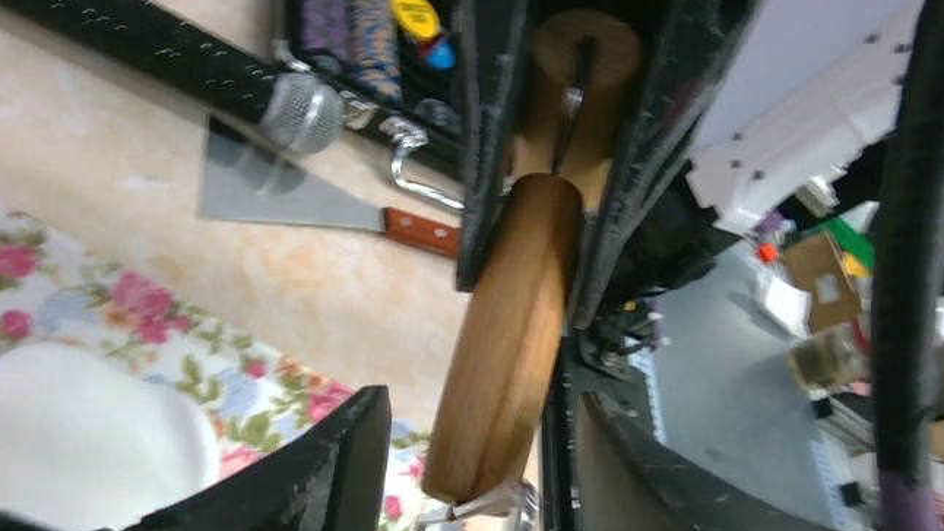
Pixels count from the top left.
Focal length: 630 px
Would you mind estimating how wide the wooden roller at <500, 375> is? A rough figure will do.
Answer: 2 cm
Say which is nearer to the lens: the dumpling wrapper or the wooden roller at <500, 375>.
[a] the wooden roller [b] the dumpling wrapper
Answer: a
If you measured the wooden roller at <500, 375> with a tape, what would you get along its longest side?
[a] 52 cm [b] 6 cm [c] 25 cm [d] 13 cm
Answer: d
How far is the dumpling wrapper at <82, 448> to the microphone at <279, 101>?
[a] 24 cm [b] 12 cm
Answer: a
The microphone at <279, 101> — depth?
[a] 39 cm [b] 18 cm [c] 9 cm [d] 4 cm
Answer: a
